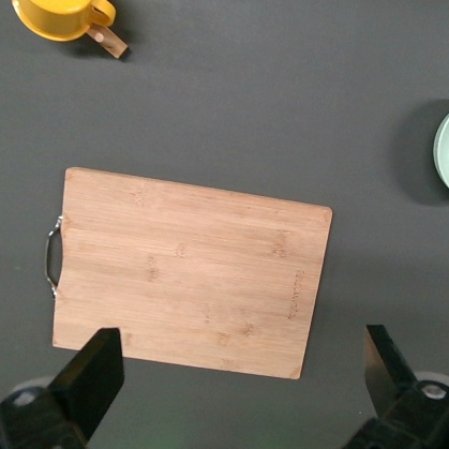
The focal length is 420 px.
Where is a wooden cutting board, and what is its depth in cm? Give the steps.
Position in the image: (205, 274)
Edge pixels: (63, 256), (315, 293)
Apparent span = sqrt((315 - 63)^2 + (293 - 256)^2) = 255 px
True span: about 32.4 cm
Depth = focal length * true span / apparent span = 420 * 32.4 / 255 = 53.4 cm
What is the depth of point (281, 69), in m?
0.501
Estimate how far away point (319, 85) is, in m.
0.505
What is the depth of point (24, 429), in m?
0.091
